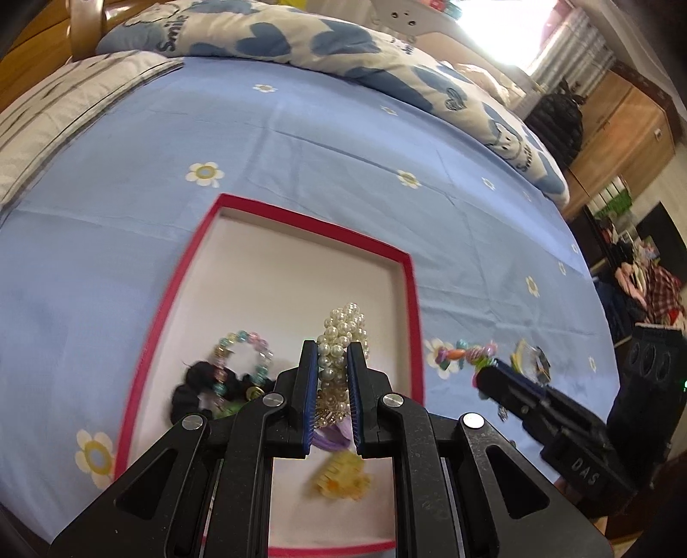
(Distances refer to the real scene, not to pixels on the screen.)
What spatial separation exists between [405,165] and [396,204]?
0.14 metres

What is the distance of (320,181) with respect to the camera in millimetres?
331

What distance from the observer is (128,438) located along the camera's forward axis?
11.1cm

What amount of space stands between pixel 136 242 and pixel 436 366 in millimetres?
325

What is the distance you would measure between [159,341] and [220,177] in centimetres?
20.3

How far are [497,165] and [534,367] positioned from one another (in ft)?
2.39

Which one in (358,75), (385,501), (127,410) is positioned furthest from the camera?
(358,75)

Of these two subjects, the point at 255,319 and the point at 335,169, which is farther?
the point at 335,169

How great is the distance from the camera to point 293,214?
0.26 m

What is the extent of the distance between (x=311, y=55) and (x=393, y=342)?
0.74m

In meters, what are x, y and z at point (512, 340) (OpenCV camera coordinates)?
(0.270, 0.085, 0.323)

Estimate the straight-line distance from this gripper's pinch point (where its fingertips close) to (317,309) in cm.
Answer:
10.9

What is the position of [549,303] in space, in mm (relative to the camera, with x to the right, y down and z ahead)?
(472, 44, 430)

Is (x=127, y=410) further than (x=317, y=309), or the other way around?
(x=317, y=309)

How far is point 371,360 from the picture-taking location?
23.0cm

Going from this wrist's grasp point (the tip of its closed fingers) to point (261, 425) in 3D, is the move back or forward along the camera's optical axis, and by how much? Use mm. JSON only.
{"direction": "back", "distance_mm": 64}

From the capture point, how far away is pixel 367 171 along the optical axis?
0.38 m

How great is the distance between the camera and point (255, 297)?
0.22 meters

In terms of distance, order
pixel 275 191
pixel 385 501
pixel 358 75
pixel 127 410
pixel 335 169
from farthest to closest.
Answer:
pixel 358 75
pixel 335 169
pixel 275 191
pixel 385 501
pixel 127 410

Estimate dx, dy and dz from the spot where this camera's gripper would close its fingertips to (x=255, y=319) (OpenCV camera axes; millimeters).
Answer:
(-63, -5, 82)

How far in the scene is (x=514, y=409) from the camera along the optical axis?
11.9 cm

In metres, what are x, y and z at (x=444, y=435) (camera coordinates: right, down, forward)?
(0.035, 0.047, 0.066)

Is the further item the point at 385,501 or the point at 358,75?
the point at 358,75

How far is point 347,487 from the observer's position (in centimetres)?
14.2

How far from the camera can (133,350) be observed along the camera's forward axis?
0.16 meters

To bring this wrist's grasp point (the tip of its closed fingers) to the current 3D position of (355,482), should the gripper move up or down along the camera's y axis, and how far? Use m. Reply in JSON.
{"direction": "down", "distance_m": 0.104}

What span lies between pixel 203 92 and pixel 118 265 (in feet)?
1.28
